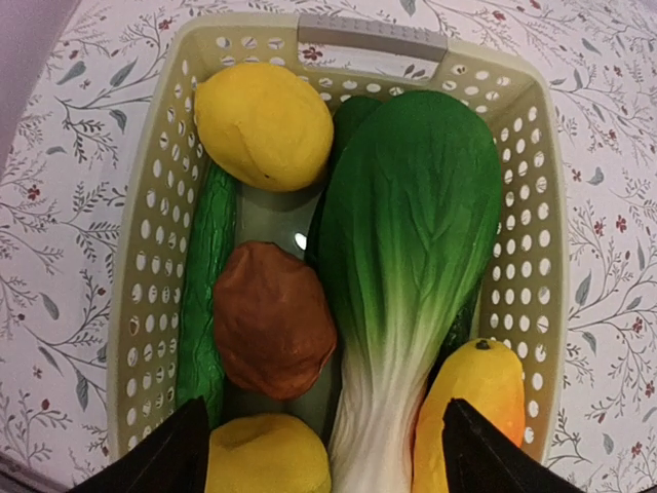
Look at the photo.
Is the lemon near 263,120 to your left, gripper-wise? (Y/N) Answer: Y
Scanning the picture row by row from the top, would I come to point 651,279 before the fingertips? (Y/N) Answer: Y
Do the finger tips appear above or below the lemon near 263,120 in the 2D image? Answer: below
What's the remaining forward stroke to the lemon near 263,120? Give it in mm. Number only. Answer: 110
